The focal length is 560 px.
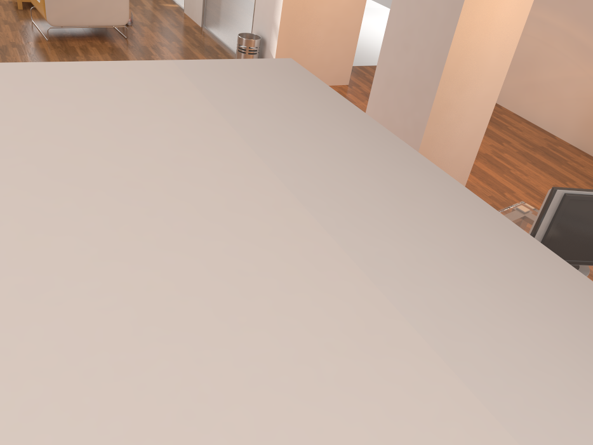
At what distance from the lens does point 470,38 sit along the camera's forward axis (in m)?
3.76

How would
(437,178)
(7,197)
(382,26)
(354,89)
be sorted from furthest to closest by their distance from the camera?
(382,26), (354,89), (437,178), (7,197)

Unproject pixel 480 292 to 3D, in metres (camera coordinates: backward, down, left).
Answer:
(-0.25, 0.03, -0.08)

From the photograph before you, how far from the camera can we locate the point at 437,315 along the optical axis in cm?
23

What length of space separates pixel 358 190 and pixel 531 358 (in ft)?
0.41

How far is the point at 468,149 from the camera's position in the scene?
440 centimetres

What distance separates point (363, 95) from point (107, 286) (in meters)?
6.27

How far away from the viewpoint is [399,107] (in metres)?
4.25

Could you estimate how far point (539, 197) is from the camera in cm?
483

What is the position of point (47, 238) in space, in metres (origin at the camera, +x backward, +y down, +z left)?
(-0.23, 0.01, 0.10)

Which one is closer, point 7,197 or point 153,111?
point 7,197

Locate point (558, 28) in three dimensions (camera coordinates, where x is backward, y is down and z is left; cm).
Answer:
(-591, -202, -273)

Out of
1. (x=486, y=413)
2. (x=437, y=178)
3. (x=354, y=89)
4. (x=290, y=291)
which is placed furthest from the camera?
(x=354, y=89)

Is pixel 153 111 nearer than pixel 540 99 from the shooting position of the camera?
Yes

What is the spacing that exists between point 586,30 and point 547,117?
36.8 inches

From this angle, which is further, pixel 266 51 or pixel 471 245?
pixel 266 51

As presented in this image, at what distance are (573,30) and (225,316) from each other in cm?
655

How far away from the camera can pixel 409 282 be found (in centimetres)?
24

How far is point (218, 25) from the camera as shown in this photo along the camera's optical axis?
23.1ft

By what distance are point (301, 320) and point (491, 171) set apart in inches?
205

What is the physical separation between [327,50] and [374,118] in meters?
1.89

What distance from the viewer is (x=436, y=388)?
20 cm

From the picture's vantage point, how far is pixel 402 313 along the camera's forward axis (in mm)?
227
